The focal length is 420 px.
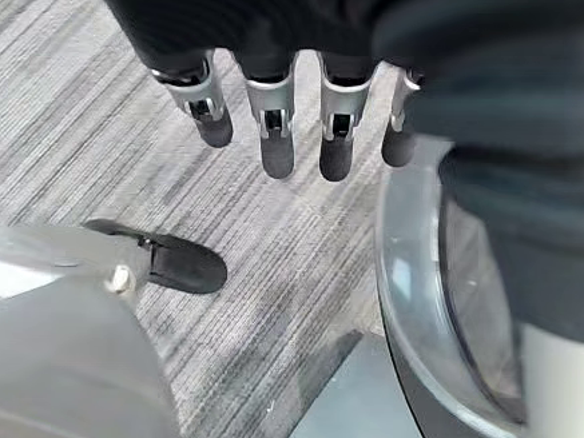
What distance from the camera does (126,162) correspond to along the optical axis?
0.534 metres

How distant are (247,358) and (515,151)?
1.766 feet

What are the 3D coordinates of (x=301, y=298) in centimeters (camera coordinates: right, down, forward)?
(1.3, 11.0, 57.1)

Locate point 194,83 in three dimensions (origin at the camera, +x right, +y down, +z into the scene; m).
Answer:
(-0.030, -0.042, 0.133)

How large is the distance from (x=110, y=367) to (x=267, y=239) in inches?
15.03

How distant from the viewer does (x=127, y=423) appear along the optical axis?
0.492 feet

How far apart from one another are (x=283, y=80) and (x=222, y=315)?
45.0 centimetres

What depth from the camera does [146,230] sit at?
1.738ft

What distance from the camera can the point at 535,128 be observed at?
5.5 centimetres

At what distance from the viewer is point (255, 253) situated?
557 millimetres

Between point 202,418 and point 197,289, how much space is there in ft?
0.554

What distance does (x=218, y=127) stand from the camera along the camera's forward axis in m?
0.168

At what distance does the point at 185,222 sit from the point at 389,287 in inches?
13.04

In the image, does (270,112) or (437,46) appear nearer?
(437,46)

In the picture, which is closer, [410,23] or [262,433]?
[410,23]

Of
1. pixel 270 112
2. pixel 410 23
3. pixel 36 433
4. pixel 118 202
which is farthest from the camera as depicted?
pixel 118 202

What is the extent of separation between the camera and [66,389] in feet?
0.505

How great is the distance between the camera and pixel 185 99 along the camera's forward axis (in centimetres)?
14.5

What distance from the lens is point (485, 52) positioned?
5.7 cm

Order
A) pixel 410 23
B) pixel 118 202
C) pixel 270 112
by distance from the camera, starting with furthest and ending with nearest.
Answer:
pixel 118 202 → pixel 270 112 → pixel 410 23

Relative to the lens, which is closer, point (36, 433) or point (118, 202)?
point (36, 433)

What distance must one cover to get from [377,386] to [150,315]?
11.43 inches

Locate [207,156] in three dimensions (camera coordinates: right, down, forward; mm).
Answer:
(-108, -80, 547)
